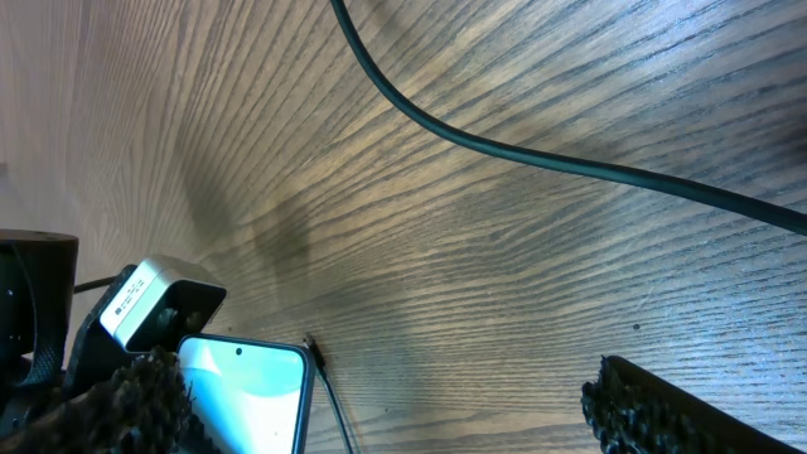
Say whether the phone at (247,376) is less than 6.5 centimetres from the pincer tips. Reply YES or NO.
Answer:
NO.
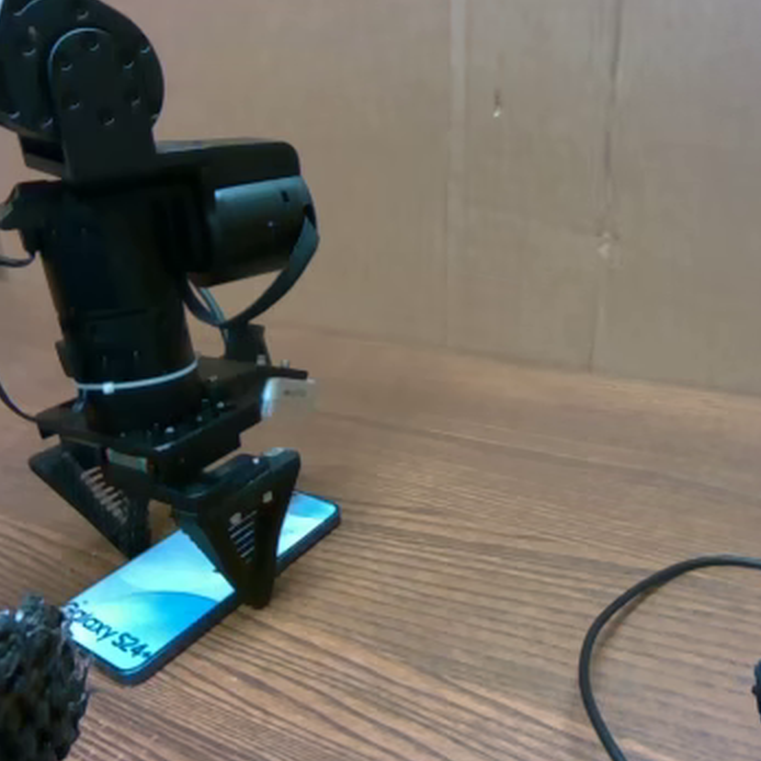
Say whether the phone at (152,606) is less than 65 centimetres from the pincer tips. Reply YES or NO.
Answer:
YES.
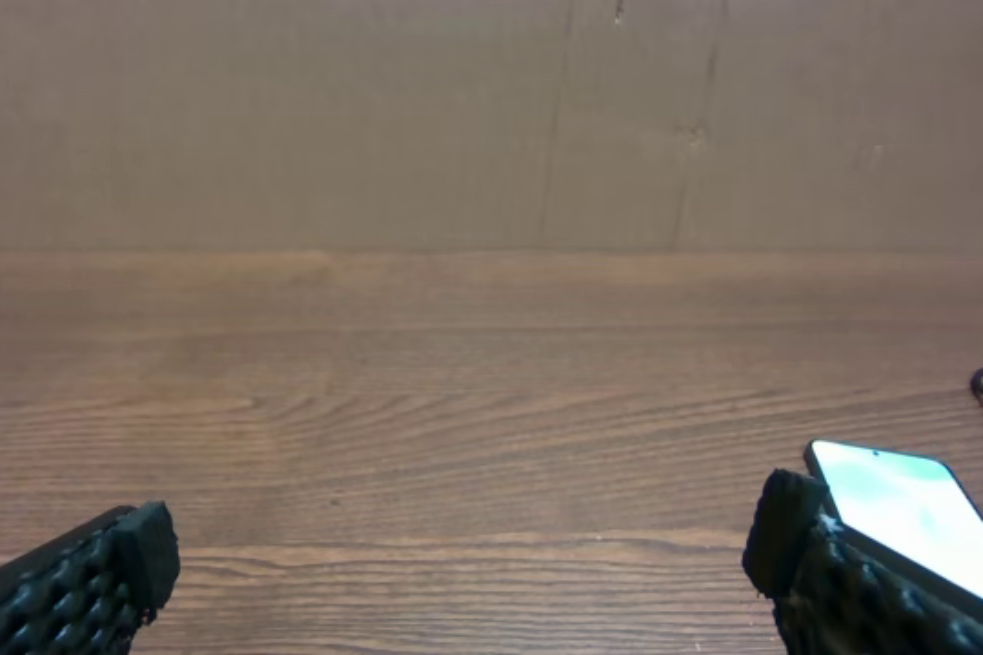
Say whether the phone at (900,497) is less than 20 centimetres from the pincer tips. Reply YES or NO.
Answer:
NO.
